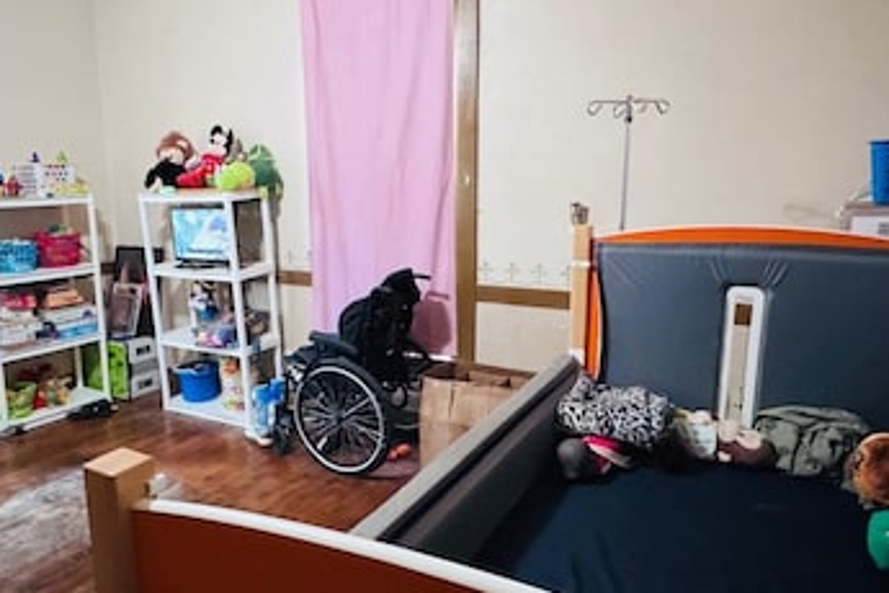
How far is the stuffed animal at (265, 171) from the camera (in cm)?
352.9
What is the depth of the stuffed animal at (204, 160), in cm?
352.1
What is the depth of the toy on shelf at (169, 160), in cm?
370.9
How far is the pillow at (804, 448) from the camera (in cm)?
181.9
